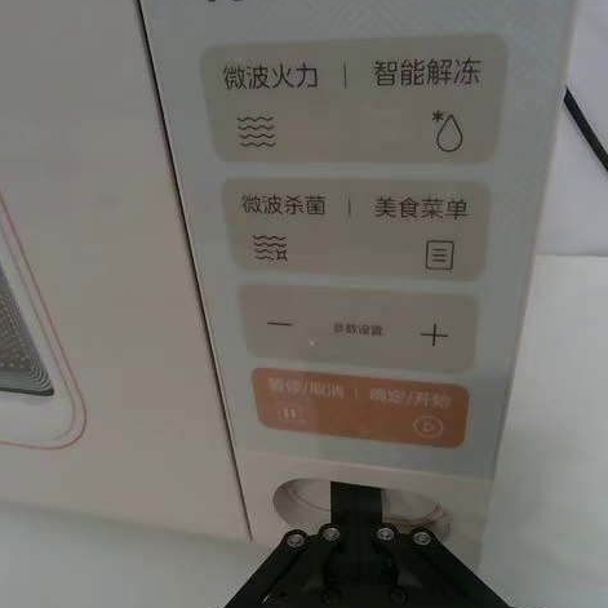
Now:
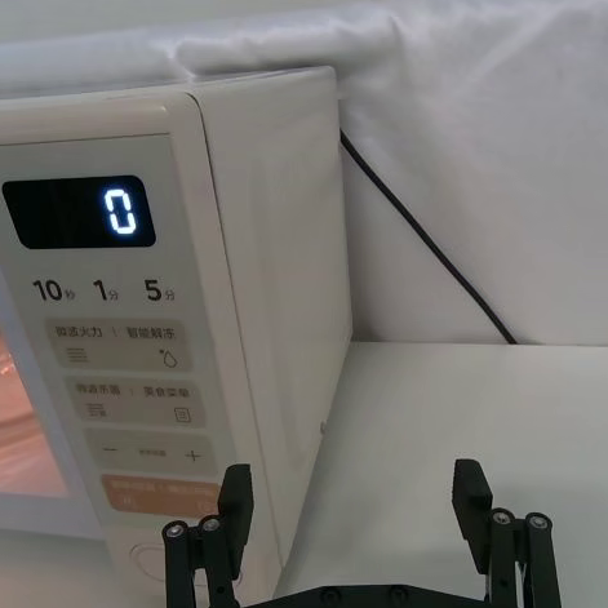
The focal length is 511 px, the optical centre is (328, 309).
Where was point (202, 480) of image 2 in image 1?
[436, 380]
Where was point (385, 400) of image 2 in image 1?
[526, 317]
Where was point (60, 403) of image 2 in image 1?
[204, 236]
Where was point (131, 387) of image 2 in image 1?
[350, 200]
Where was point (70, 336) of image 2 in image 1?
[250, 88]
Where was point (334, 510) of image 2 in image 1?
[504, 446]
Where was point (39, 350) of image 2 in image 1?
[182, 125]
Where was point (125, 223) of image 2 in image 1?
out of view
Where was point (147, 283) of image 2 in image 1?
out of view
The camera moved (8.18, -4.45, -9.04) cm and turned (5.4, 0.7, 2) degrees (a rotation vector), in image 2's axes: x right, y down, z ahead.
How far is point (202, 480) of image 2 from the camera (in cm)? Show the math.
In image 1: (436, 380)
Lens distortion: small
With the camera's turn undone = (436, 380) rotated by (-5.4, -0.7, -2) degrees = (435, 426)
Parallax in x = 435 - 202 = 233 px
Pixels from centre = 435 - 328 = 107 px
Depth = (focal length * move right - pixels from centre * move ahead) / parallax = (511 * 8.18 - 107 * (-9.04)) / 233 = (4179.98 - (-967.28)) / 233 = 5147.26 / 233 = 22.1 cm
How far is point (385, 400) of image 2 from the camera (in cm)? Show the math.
In image 1: (526, 317)
Lens distortion: small
With the camera's turn undone = (526, 317) rotated by (-5.4, -0.7, -2) degrees = (521, 358)
Parallax in x = 521 - 385 = 136 px
Pixels from centre = 521 - 328 = 193 px
Depth = (focal length * move right - pixels from centre * move ahead) / parallax = (511 * 8.18 - 193 * (-9.04)) / 136 = (4179.98 - (-1744.72)) / 136 = 5924.7 / 136 = 43.6 cm
